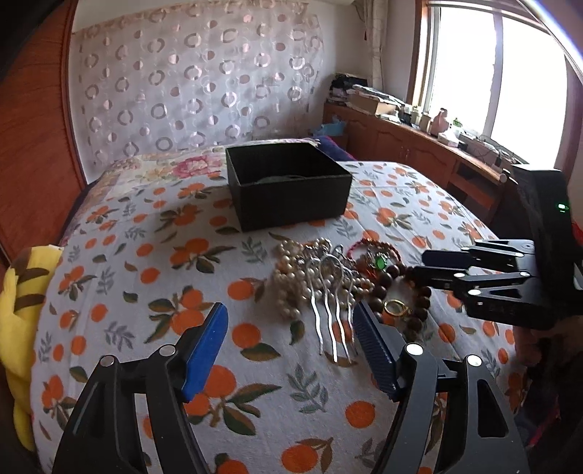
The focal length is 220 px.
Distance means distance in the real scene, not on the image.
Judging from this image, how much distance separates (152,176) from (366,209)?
1.064m

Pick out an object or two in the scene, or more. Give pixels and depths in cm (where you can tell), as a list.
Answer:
- pearl strand (291, 280)
- silver hair comb (338, 317): 17.0 cm
- yellow plush toy (18, 310)
- gold ring (395, 308)
- black open box (287, 190): 22.0 cm

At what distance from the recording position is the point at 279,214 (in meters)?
0.237

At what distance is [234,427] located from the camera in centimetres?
10.3

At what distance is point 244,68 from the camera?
1470 mm

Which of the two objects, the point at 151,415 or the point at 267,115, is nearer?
the point at 151,415

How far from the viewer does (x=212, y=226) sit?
0.244m

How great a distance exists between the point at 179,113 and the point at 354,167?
6.150 ft

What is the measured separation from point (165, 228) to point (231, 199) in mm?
96

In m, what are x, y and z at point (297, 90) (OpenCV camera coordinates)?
(0.066, -1.509, 1.760)

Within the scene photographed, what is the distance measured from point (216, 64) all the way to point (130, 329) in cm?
209.6

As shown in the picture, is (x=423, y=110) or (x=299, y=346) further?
(x=423, y=110)

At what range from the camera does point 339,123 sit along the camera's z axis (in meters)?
1.743

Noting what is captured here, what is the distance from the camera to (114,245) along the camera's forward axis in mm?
208

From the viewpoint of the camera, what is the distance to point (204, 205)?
0.276m

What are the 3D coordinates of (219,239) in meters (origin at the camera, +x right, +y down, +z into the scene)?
(-0.076, -0.010, 0.229)

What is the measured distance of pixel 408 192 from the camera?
350mm

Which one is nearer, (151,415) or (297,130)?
(151,415)
